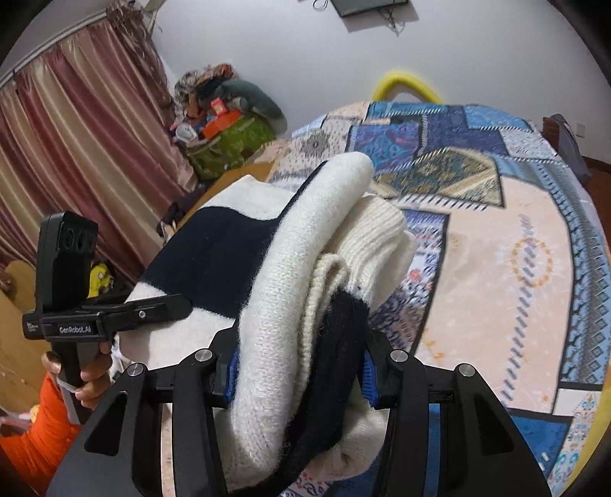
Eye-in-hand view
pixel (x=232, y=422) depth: 0.06 meters
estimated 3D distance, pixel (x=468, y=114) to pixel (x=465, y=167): 0.34 meters
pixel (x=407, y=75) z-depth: 0.94 meters
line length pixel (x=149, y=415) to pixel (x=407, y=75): 1.53 meters
